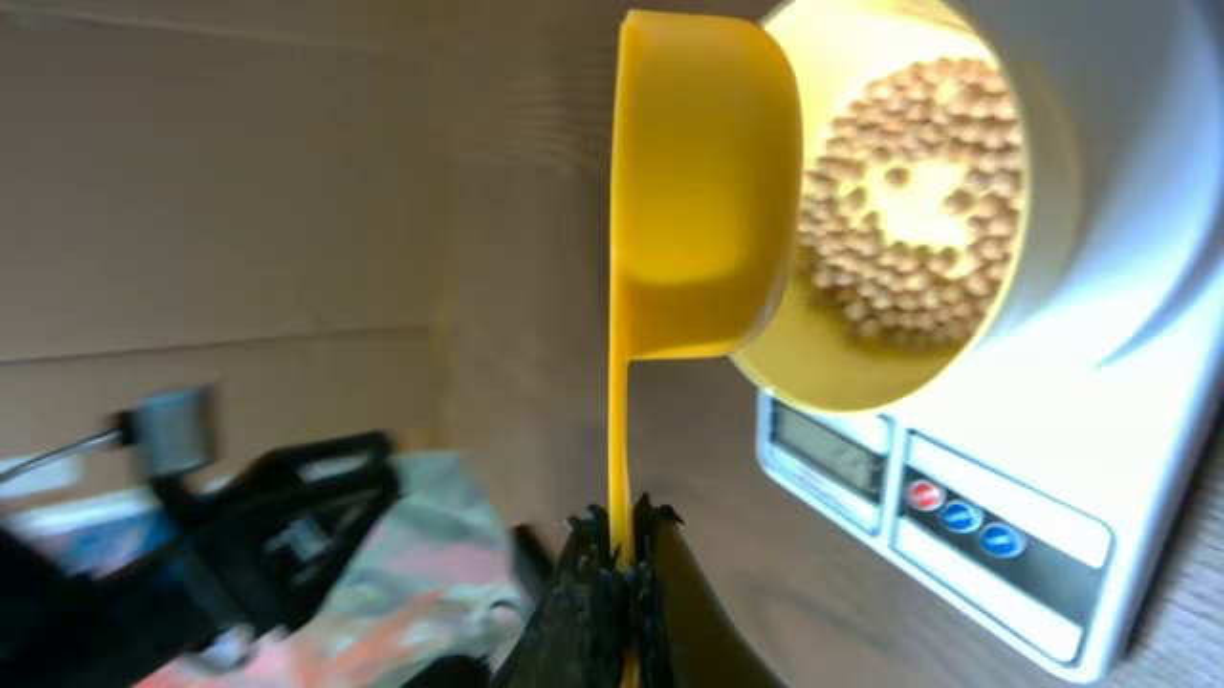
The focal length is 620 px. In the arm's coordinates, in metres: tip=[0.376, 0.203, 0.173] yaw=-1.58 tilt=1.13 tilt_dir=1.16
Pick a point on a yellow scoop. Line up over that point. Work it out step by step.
Yellow scoop: at (708, 146)
Spot straight below the gripper: (1130, 453)
Gap right in the image ≈ -0.004 m
Gap up in the image ≈ 0.066 m
Image right, in the arm's axes = (cos(yaw), sin(yaw)) = (cos(-1.58), sin(-1.58)) = (-0.009, -1.000)
Image up, in the arm's axes = (-sin(yaw), cos(yaw)) = (1.000, -0.009)
Move = gap right × image right + gap up × image up = -0.004 × (-0.009, -1.000) + 0.066 × (1.000, -0.009) = (0.066, 0.003) m
Goal = tip + move = (0.376, 0.203) + (0.066, 0.003) = (0.442, 0.206) m
Distance to move = √(0.066² + 0.003²) = 0.066 m
Lined up already (within 0.02 m)? 0.066 ≥ 0.02, so no
